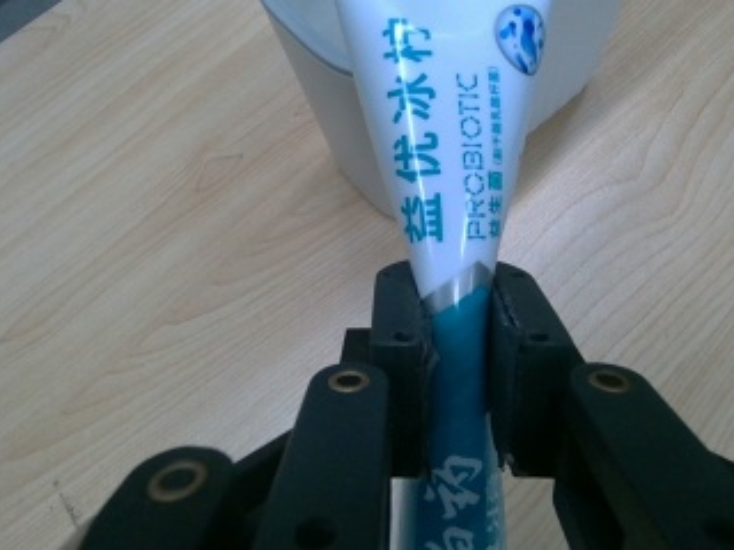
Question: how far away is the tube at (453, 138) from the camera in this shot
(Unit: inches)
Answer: 3.4in

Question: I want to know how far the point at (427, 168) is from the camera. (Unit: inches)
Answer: 3.4in

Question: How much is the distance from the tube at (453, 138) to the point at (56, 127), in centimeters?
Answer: 30.6cm

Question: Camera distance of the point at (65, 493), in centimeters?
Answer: 23.6cm

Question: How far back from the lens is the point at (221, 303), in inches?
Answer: 10.0in

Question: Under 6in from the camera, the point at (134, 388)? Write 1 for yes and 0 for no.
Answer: 0

